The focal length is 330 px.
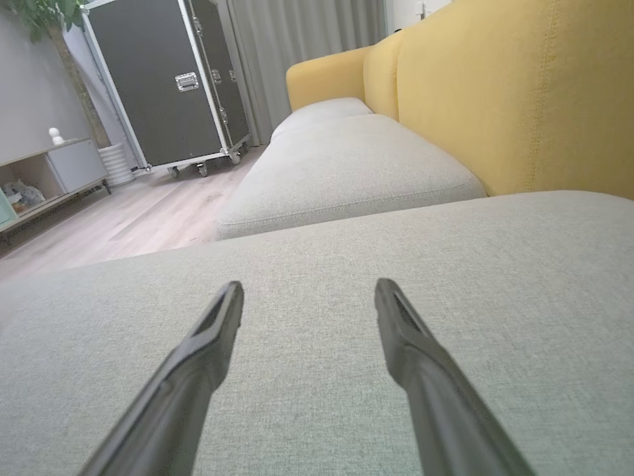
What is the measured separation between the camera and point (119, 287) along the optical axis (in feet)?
1.239

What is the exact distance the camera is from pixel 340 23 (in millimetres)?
3262

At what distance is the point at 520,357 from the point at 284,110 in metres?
3.700

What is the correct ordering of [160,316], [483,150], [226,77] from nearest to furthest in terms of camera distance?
[160,316], [483,150], [226,77]

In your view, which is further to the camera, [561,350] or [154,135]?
[154,135]

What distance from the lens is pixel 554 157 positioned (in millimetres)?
546

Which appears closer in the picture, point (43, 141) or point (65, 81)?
point (43, 141)

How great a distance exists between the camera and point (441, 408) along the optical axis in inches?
2.51

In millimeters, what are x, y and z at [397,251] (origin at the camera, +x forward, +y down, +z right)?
(341, 14, 83)

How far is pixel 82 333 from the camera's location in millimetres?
299

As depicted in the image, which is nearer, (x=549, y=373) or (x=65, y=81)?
(x=549, y=373)

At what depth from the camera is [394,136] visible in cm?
96.6

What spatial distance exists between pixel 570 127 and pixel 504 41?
0.183 meters

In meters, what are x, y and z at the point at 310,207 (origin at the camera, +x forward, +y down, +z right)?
(0.646, -0.060, -0.014)

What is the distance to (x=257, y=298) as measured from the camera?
0.299 meters

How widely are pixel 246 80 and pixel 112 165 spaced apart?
157.6 cm

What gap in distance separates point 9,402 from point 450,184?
2.244ft

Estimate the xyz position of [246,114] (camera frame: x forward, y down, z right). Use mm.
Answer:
(3403, -1255, -730)

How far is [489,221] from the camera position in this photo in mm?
381

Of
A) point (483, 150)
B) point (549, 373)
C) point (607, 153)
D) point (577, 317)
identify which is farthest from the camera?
point (483, 150)

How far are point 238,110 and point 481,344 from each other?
130.44 inches

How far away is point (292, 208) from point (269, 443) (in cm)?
50.6

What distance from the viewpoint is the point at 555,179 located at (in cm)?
55.9
